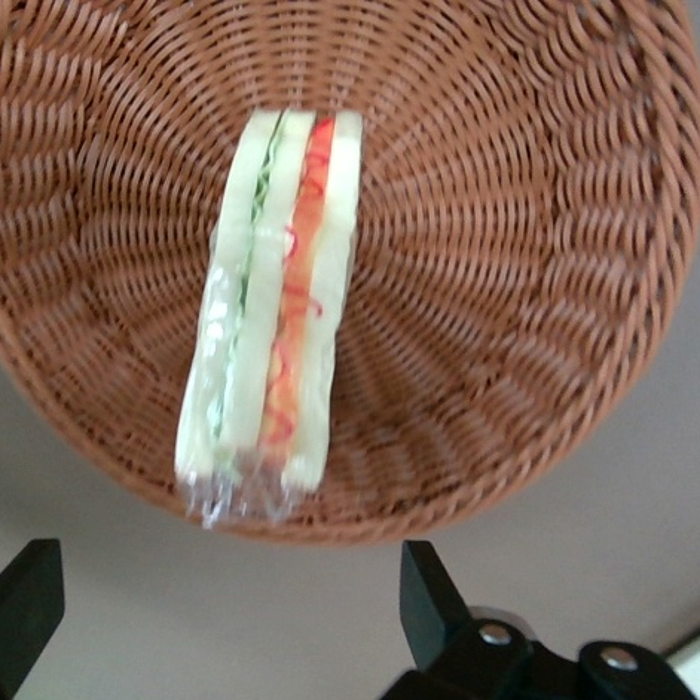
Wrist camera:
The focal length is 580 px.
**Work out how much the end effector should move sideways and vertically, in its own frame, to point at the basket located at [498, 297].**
Right 0.116 meters / up 0.065 meters.

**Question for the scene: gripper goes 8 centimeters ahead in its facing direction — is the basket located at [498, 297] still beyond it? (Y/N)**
Y.

